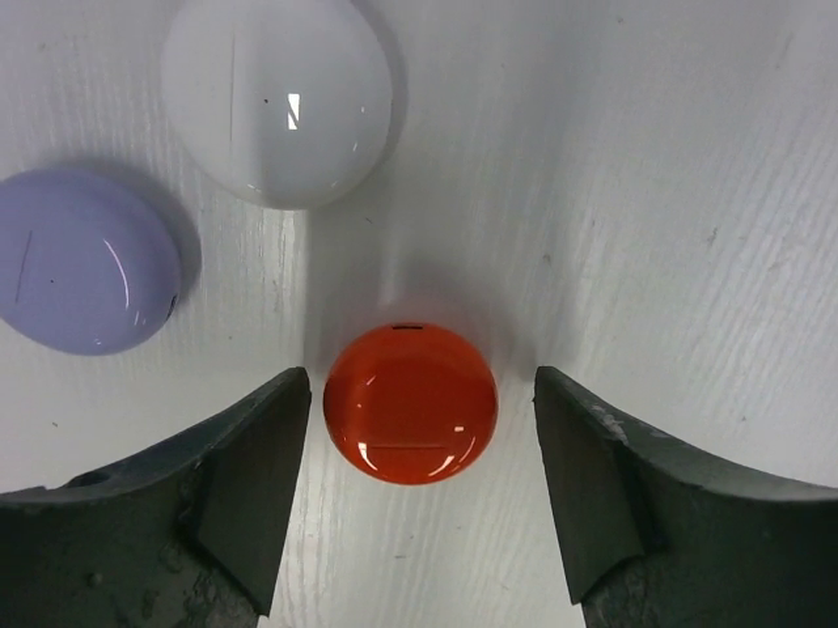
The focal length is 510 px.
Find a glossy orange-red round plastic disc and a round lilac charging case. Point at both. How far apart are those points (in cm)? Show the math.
Glossy orange-red round plastic disc: at (411, 395), depth: about 13.4 cm
Round lilac charging case: at (88, 254), depth: about 12.4 cm
Offset in the image plane: about 8.7 cm
Depth offset = 13.4 - 12.4 = 1.0 cm
Distance = sqrt(offset in the image plane^2 + depth offset^2) = sqrt(8.7^2 + 1.0^2) = 8.8 cm
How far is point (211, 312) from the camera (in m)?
0.148
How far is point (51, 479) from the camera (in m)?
0.177
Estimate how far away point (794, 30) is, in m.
0.114
